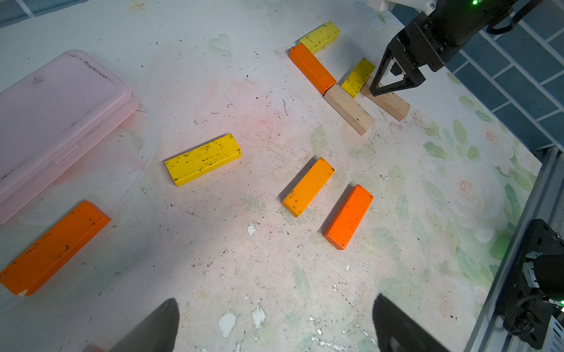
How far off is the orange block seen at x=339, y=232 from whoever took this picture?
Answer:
257 millimeters
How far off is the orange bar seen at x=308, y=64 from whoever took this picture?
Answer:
319 millimeters
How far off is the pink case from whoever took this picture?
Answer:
213 millimeters
